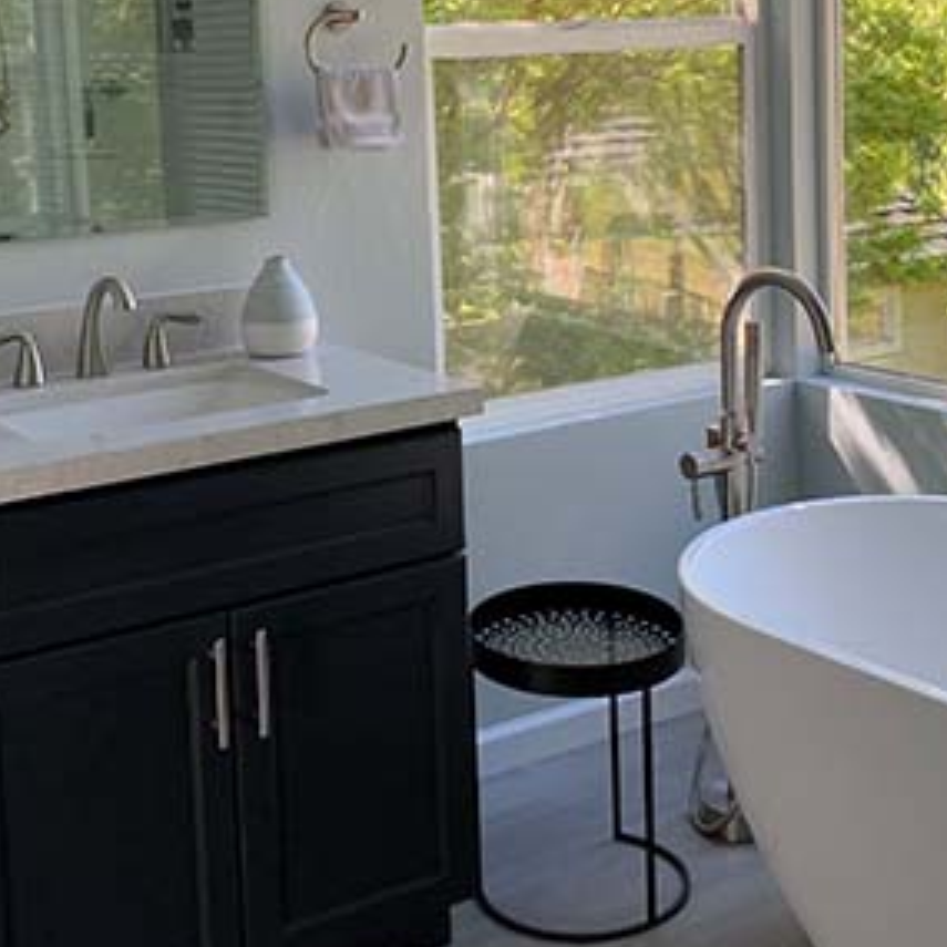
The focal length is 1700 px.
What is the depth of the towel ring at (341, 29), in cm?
298.4
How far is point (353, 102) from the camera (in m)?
2.938
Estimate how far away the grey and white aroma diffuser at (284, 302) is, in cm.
276.0
